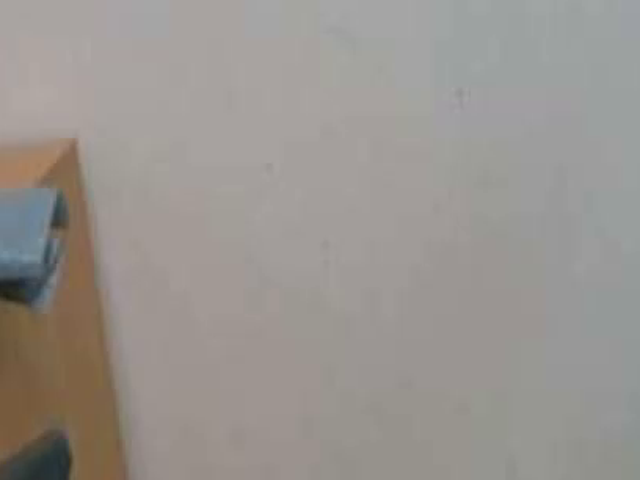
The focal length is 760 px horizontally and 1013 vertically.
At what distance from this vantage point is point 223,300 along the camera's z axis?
75.2 centimetres

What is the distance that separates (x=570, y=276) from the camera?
2.516ft

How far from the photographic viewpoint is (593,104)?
0.722 m

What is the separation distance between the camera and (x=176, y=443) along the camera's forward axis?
0.791 m

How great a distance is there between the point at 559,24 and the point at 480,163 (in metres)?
0.114

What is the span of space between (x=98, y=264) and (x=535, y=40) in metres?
0.434

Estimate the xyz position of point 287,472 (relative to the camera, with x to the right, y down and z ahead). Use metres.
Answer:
(-0.035, 0.188, 0.809)

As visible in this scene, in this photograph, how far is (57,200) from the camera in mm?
465

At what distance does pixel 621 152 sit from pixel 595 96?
2.05 inches

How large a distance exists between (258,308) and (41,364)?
0.245 meters

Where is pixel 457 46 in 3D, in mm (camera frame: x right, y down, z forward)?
(123, -129, 703)

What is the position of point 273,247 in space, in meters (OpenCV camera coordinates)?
(-0.045, 0.006, 0.741)

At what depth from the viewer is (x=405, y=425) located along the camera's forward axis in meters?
0.801

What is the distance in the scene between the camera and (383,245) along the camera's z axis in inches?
29.39

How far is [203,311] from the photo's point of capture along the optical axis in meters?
0.754

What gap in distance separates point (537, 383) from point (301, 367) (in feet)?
0.814

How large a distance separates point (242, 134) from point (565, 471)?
1.469 ft

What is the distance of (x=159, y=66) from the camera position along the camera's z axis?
692 millimetres
